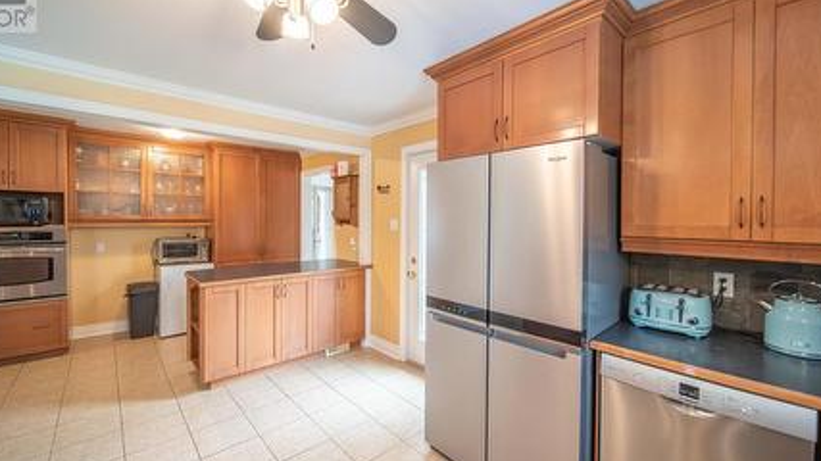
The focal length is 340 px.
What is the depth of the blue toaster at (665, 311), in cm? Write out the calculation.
Edge pixels: (628, 302), (713, 316)
Real span ≈ 40.2 cm
Span in pixels = sqrt((713 - 628)^2 + (316 - 302)^2) = 86 px
Distance from the camera = focal length * real span / span in pixels = 340 * 40.2 / 86 = 158.9 cm
